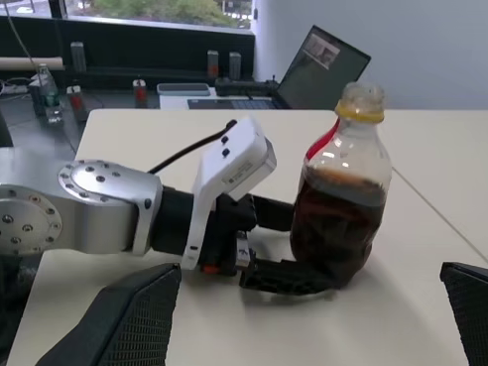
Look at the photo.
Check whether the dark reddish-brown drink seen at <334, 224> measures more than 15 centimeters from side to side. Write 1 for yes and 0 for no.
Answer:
0
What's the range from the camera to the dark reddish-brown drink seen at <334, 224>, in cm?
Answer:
~28 centimeters
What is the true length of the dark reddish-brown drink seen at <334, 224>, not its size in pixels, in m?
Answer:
~0.14 meters
